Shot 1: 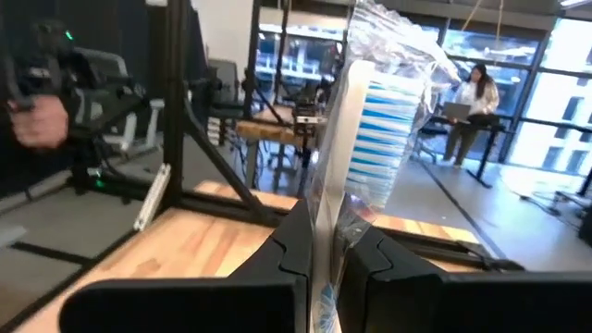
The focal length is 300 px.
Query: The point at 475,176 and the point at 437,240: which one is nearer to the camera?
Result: The point at 437,240
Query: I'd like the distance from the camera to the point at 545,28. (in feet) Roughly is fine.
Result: 12 ft
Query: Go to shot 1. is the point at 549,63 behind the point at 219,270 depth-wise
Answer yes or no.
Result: Yes
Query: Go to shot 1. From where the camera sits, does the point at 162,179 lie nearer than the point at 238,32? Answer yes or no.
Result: Yes
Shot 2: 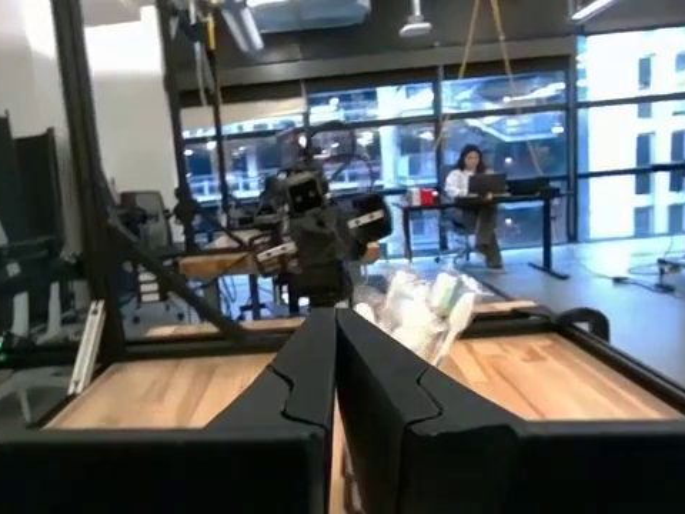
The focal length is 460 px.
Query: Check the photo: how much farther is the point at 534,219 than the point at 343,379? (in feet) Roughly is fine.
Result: 14 ft
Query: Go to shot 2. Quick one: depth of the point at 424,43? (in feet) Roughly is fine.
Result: 14 ft
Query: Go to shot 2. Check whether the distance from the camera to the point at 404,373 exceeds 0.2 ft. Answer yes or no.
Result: Yes
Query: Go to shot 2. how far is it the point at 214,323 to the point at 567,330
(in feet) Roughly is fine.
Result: 2 ft
